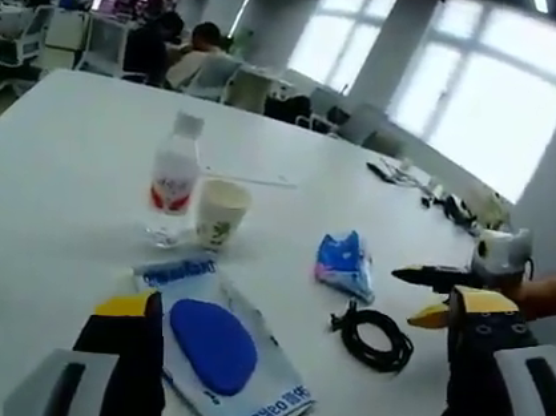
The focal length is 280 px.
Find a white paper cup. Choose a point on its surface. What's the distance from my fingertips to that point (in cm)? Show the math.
Where the fingertips would meet: pixel (290, 283), depth ≈ 12.4 cm
White paper cup: pixel (222, 206), depth ≈ 33.2 cm
Ahead = object depth - fingertip depth = 33.2 - 12.4 = 20.8 cm
Right of the fingertips ≈ -8.7 cm
Down from the fingertips ≈ -1.3 cm
Straight-line distance = sqrt(ahead^2 + right^2 + down^2) = sqrt(20.8^2 + (-8.7)^2 + (-1.3)^2) = 22.6 cm
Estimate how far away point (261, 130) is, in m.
1.012
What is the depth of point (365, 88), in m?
3.212
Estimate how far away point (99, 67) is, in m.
1.589
